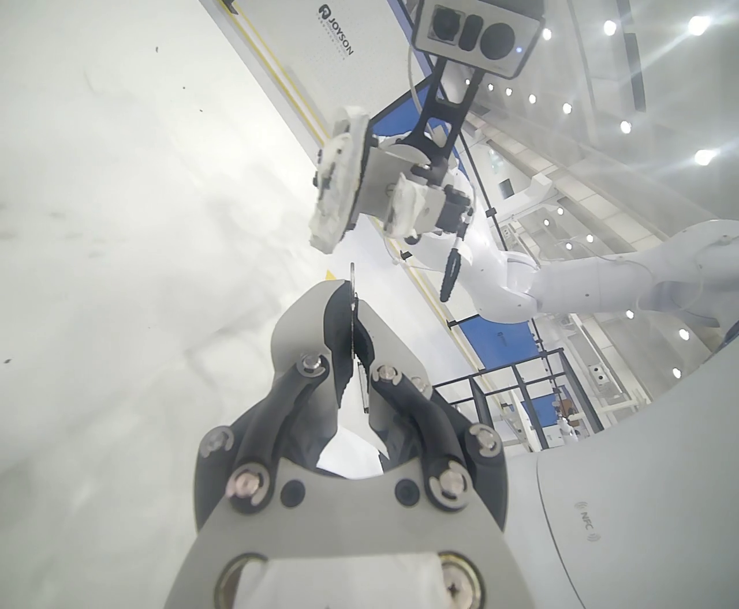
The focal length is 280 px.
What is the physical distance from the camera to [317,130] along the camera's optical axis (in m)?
2.727

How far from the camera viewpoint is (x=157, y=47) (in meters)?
0.273

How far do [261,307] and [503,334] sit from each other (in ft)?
16.846

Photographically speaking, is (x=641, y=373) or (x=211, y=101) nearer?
(x=211, y=101)

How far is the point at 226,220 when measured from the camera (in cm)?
27.3

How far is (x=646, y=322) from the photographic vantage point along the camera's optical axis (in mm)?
4175

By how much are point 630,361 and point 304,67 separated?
235.63 inches

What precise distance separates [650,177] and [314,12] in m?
5.634

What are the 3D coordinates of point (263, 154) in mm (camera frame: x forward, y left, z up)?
(394, 138, 219)

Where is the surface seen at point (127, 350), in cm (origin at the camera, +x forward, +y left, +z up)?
(15.7, 13.7, -2.7)

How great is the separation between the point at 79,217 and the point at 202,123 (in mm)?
204

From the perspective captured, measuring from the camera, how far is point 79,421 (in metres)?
0.126

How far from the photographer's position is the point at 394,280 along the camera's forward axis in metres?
3.179

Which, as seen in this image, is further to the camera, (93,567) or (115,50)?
(115,50)

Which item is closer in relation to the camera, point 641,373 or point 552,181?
point 641,373

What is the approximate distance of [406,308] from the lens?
3.092m

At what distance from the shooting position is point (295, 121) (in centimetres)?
259.0

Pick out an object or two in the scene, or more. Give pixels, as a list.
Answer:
- thin key (352, 275)
